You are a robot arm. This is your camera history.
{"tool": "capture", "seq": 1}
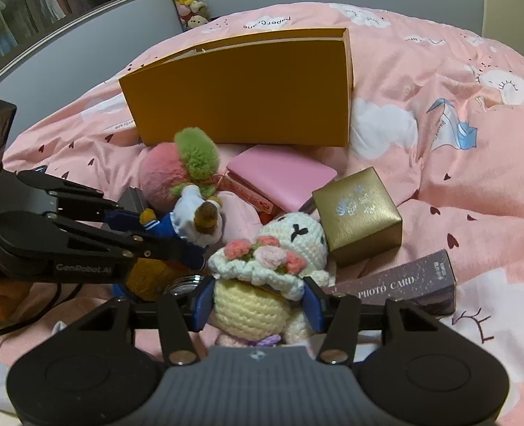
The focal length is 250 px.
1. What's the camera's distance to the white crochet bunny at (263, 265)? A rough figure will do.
about 12 centimetres
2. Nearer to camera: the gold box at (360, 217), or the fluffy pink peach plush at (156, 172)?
the gold box
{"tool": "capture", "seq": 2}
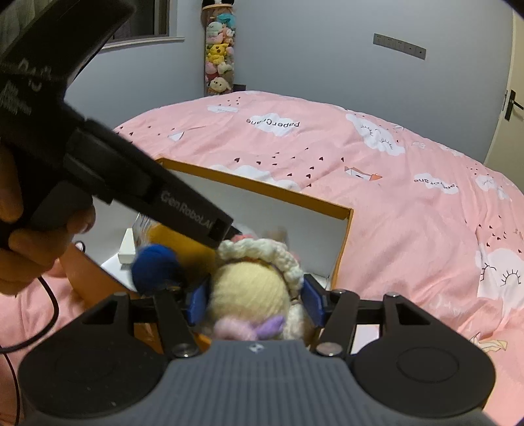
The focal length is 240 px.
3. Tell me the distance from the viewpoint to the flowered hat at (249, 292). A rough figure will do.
about 11 centimetres
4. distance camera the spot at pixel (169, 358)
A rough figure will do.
about 5 centimetres
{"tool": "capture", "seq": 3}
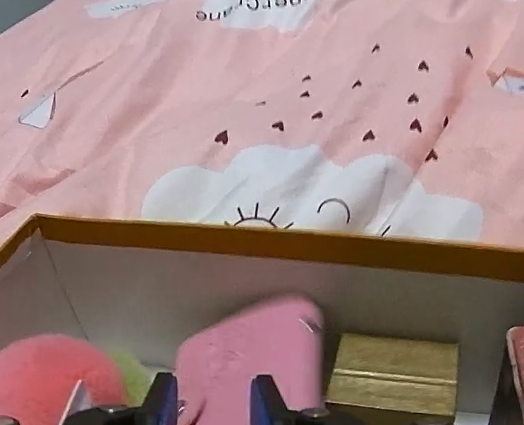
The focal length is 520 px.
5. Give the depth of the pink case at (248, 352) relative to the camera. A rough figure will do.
about 23 centimetres
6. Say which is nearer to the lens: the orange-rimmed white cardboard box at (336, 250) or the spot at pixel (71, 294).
the orange-rimmed white cardboard box at (336, 250)
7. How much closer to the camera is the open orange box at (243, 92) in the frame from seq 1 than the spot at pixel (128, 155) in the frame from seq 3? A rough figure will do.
15 centimetres
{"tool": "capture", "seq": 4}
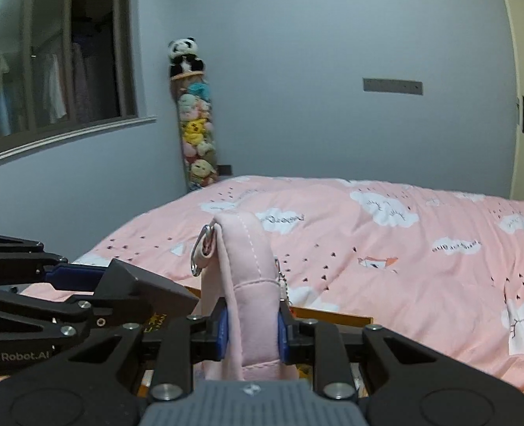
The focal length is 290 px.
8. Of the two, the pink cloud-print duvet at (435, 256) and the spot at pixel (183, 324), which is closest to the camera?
the spot at pixel (183, 324)
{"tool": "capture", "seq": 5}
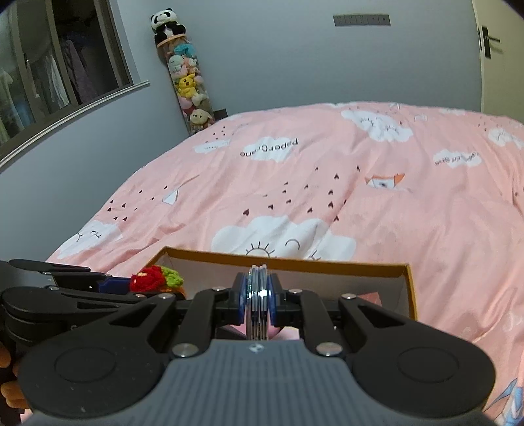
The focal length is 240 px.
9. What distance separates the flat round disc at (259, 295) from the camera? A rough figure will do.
about 11 centimetres
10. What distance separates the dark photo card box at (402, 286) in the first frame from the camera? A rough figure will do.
about 13 centimetres
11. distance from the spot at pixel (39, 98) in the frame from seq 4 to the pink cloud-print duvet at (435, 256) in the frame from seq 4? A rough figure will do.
about 208 centimetres
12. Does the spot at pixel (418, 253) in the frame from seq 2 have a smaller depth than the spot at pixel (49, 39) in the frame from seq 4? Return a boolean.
true
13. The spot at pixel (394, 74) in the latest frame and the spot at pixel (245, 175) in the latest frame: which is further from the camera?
the spot at pixel (394, 74) in the latest frame
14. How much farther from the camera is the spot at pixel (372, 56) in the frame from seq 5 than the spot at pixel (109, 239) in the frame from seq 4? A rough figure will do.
58 centimetres
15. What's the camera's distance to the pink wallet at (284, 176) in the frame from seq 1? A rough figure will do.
about 26 centimetres
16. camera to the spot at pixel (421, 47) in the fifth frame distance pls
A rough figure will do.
about 115 centimetres
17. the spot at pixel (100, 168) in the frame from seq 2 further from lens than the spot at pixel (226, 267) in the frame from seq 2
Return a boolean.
false
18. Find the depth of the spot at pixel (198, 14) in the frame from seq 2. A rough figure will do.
about 155 centimetres
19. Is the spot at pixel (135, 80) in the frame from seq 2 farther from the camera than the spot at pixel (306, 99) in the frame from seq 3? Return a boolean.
true
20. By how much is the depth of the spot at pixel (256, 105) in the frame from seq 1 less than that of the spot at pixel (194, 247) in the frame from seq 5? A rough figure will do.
14 centimetres
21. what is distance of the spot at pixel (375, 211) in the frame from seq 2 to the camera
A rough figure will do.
about 36 centimetres
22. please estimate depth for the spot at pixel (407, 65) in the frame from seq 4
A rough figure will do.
about 169 centimetres
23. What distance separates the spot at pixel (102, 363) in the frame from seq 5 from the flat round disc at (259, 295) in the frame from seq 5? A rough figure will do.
about 8 centimetres
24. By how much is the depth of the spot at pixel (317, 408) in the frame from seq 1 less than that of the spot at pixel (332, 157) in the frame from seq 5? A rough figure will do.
51 centimetres
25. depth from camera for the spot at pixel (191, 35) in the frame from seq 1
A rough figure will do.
about 88 centimetres
